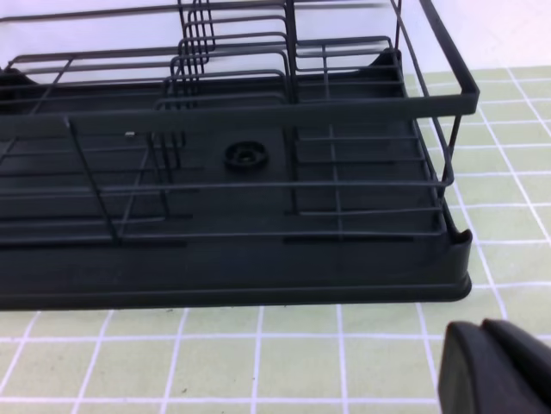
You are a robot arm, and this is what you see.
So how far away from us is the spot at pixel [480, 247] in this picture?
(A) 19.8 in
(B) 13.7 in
B

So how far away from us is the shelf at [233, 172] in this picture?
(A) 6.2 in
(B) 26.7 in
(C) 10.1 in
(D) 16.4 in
D

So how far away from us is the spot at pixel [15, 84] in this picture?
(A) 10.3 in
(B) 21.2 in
B

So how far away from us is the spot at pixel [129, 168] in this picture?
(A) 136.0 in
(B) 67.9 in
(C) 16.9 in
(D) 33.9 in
C

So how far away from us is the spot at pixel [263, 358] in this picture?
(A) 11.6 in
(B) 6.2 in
A

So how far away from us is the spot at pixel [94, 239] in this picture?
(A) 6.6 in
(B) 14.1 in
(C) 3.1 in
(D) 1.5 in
B

